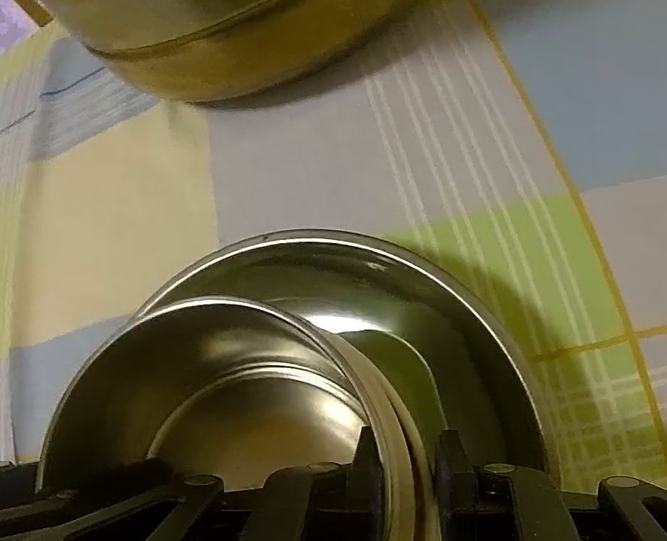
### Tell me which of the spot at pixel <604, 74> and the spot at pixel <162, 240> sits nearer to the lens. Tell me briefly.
The spot at pixel <604, 74>, I think.

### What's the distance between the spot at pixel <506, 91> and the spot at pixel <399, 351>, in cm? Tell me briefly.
That's roughly 15.2 centimetres.

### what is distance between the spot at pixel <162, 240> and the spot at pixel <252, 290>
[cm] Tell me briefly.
It comes to 9.8 centimetres.

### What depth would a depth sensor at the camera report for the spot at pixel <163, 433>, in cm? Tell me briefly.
I'd say 17.3 centimetres.

